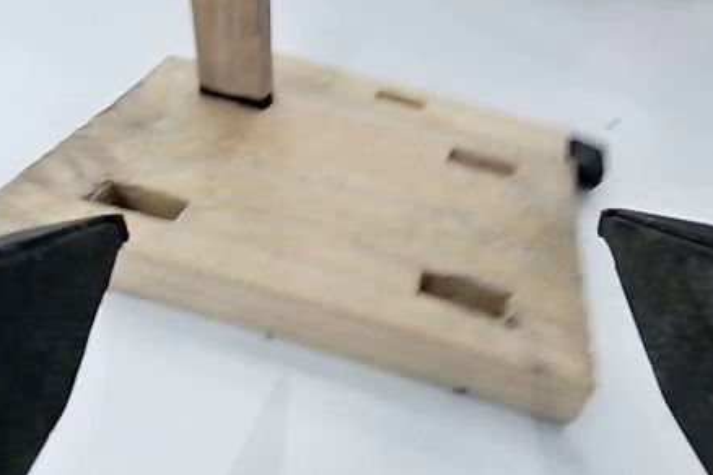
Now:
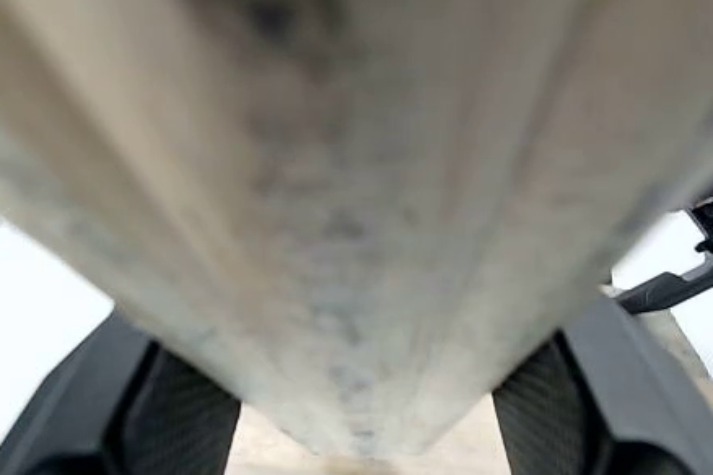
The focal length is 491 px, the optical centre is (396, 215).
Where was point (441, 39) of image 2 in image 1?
out of view
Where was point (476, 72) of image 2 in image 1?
out of view
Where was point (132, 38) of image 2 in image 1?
out of view
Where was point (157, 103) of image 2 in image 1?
out of view
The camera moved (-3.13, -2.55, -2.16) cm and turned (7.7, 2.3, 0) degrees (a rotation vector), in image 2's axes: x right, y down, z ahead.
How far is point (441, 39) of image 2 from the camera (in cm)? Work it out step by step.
Same point in image 1: out of view, so can't triangulate
Estimated depth ≈ 3.4 cm
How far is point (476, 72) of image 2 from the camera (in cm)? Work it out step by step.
Same point in image 1: out of view, so can't triangulate
Estimated depth ≈ 3.5 cm
